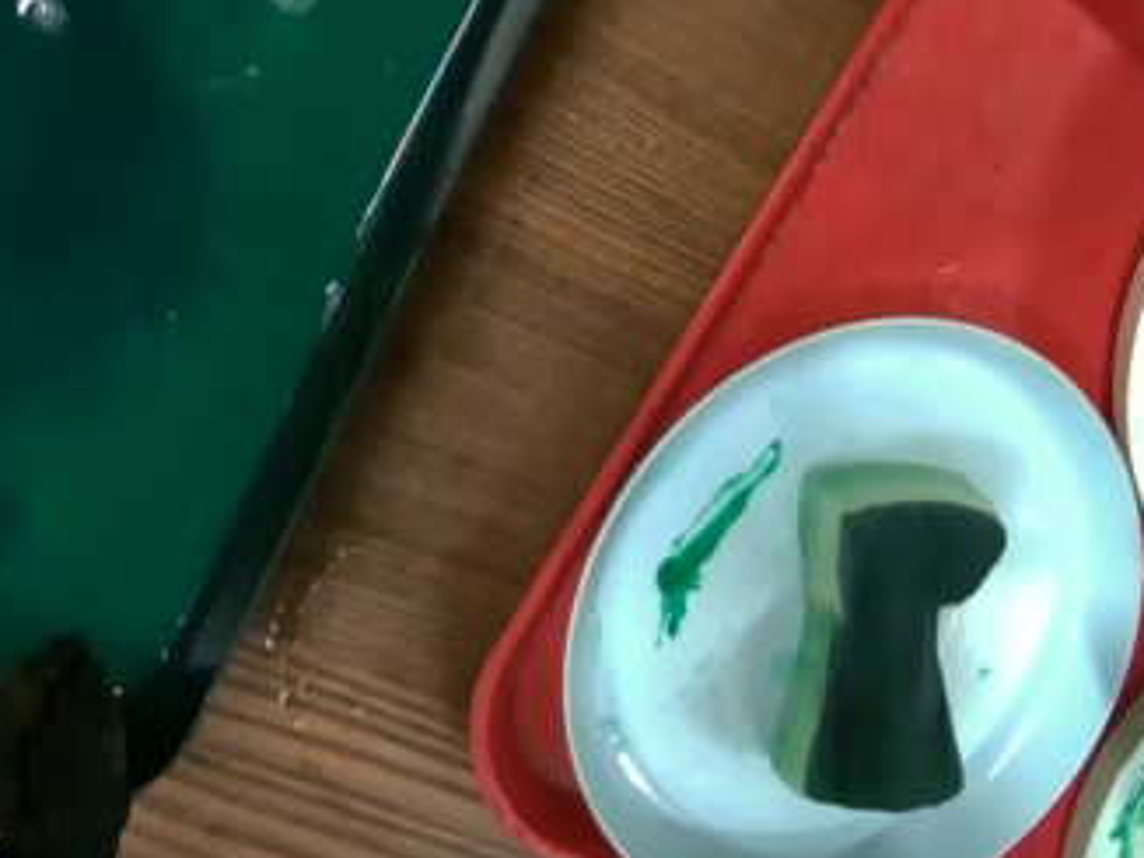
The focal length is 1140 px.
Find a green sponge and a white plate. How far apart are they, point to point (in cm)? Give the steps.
Green sponge: pixel (900, 520), depth ≈ 30.5 cm
White plate: pixel (907, 390), depth ≈ 33.3 cm
Offset in the image plane ≈ 3.3 cm
Depth offset = 33.3 − 30.5 = 2.8 cm
Total distance = √(offset in the image plane² + depth offset²) = √(3.3² + 2.8²) = 4.3 cm
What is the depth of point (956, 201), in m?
0.334
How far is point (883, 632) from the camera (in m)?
0.312
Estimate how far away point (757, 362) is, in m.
0.309
